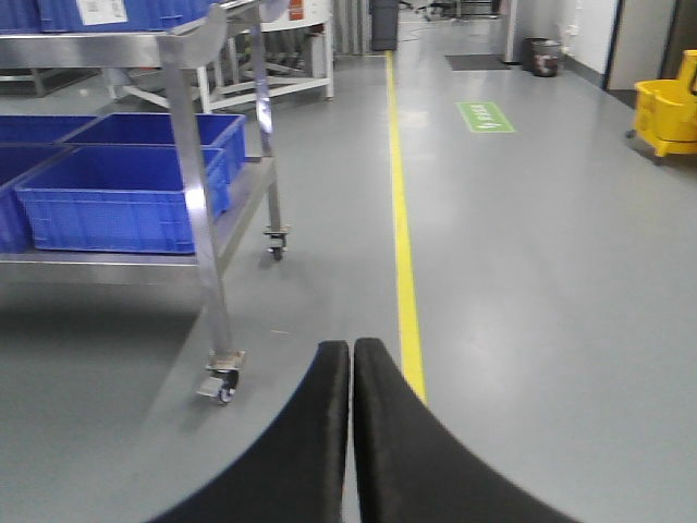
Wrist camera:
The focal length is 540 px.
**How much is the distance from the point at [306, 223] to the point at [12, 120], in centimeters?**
Just about 112 cm.

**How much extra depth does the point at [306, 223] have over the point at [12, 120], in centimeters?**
by 52 cm

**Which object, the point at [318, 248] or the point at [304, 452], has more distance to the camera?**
The point at [318, 248] is the more distant one.

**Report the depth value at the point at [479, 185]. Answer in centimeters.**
It's about 266 cm away.

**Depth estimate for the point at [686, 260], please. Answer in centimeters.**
Approximately 198 cm.

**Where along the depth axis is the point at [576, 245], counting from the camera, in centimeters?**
It's about 209 cm away.

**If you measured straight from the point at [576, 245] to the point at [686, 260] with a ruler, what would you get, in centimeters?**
About 37 cm, straight-line.

